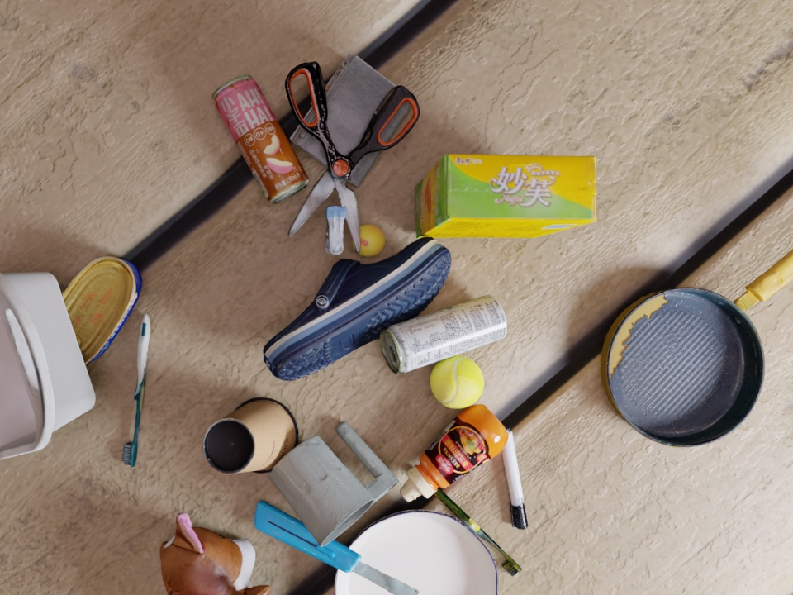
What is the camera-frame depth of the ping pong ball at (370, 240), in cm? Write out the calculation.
Edges: (371, 223), (371, 257)
Actual size parallel to the image plane ≈ 4.1 cm
Size in pixels = 257 − 223 = 34 px
Focal length ≈ 760 px
Distance from the camera = focal length × actual size ÷ size in pixels = 760 × 4.1 ÷ 34 = 91.6 cm
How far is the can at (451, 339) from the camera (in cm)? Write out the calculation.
Edges: (383, 354), (504, 314)
Actual size parallel to the image plane ≈ 15.4 cm
Size in pixels = √((504 − 383)² + (354 − 314)²) = 127 px
Distance from the camera = focal length × actual size ÷ size in pixels = 760 × 15.4 ÷ 127 = 92.2 cm
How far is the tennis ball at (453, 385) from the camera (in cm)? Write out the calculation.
Edges: (429, 382), (484, 382)
Actual size parallel to the image plane ≈ 6.8 cm
Size in pixels = 484 − 429 = 55 px
Distance from the camera = focal length × actual size ÷ size in pixels = 760 × 6.8 ÷ 55 = 94.0 cm
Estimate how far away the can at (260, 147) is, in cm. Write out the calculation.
Edges: (229, 81), (291, 195)
Actual size parallel to the image plane ≈ 15.6 cm
Size in pixels = √((291 − 229)² + (195 − 81)²) = 130 px
Distance from the camera = focal length × actual size ÷ size in pixels = 760 × 15.6 ÷ 130 = 91.2 cm
